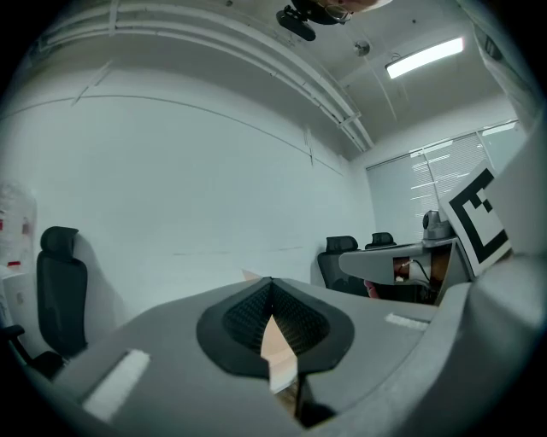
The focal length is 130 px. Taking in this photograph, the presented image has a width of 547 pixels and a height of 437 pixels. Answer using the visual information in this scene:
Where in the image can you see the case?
[275,343]

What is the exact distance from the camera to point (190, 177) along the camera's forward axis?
0.734 metres

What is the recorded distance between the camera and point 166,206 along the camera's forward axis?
24.70 inches

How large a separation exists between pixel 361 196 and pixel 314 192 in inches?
62.76

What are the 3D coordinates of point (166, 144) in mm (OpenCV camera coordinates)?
(-719, -475, 654)

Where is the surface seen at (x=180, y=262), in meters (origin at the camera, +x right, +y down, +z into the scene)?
(-0.531, 0.272, 0.623)

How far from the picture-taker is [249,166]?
3.328 ft

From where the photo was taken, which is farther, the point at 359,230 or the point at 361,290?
the point at 359,230

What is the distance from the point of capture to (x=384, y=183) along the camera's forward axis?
6.497 ft

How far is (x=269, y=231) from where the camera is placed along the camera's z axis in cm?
101.7

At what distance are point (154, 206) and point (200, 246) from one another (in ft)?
1.180

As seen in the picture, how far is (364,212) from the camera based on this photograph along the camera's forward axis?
2269mm

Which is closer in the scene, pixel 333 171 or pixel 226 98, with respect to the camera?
pixel 226 98

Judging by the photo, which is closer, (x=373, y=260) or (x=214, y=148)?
(x=373, y=260)

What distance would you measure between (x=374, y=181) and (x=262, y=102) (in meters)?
2.416

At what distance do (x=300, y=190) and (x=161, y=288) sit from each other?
4.542ft

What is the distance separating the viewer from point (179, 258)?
62.5cm

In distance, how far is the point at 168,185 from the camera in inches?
25.58
